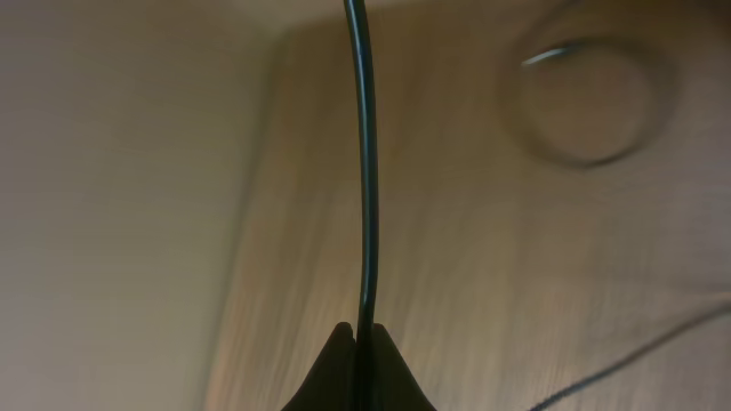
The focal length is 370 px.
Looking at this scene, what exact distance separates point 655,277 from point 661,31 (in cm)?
19.2

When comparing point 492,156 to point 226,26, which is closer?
point 492,156

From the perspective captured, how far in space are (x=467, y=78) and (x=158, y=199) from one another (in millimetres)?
349

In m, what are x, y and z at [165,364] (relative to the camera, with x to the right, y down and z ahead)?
(-0.232, 0.189, 0.434)

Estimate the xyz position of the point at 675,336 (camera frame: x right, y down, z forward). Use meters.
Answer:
(0.211, 0.089, 0.246)

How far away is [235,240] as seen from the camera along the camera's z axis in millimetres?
489

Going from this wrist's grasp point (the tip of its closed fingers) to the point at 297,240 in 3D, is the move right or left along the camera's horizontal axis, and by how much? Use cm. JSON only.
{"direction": "left", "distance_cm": 7.6}

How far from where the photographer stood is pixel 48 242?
0.326m

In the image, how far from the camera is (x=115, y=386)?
390 millimetres

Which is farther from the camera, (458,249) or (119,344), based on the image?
(119,344)

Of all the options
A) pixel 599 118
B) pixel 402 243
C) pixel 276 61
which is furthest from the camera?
pixel 276 61

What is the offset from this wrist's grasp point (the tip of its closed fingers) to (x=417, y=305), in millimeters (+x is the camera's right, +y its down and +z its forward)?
(52, 59, 250)

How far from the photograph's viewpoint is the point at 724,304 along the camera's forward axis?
0.238 meters

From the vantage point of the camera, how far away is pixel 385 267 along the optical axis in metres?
0.371

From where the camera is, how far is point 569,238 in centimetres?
29.1

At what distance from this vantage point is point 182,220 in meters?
0.425

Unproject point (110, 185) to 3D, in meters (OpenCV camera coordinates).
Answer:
(-0.246, -0.019, 0.359)

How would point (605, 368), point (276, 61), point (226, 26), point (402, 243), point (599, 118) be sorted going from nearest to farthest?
point (605, 368), point (599, 118), point (402, 243), point (226, 26), point (276, 61)

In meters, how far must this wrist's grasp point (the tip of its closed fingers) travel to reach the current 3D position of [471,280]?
0.250

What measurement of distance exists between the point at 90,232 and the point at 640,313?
46.8 centimetres

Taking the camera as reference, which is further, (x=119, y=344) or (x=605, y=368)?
(x=119, y=344)

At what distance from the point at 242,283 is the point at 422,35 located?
0.365 meters

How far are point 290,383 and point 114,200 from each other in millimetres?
262

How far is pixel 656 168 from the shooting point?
27.1 cm

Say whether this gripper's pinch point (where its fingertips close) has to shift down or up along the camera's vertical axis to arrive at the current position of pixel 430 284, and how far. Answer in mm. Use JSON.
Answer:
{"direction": "down", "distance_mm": 39}

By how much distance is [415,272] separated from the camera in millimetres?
352

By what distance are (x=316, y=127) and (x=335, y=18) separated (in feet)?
0.500
